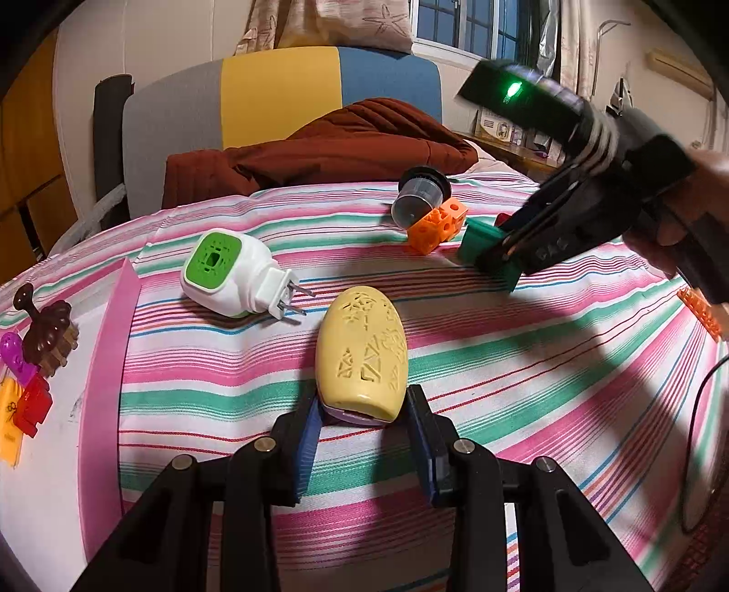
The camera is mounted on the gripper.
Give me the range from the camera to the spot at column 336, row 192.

~320mm

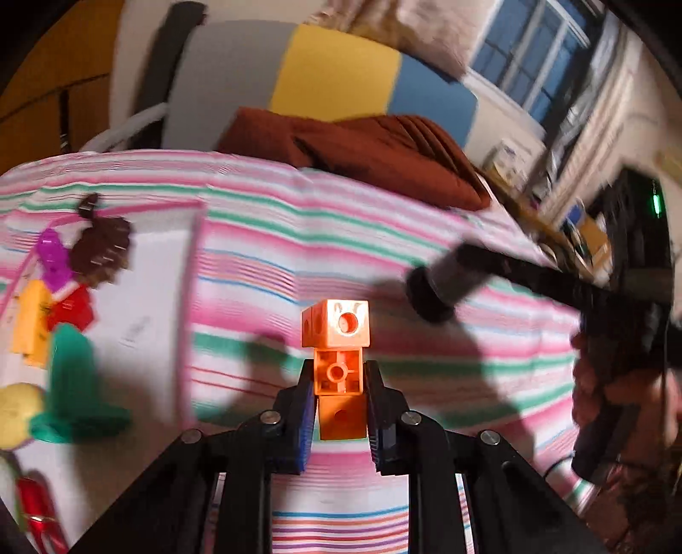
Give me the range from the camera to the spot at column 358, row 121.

~533mm

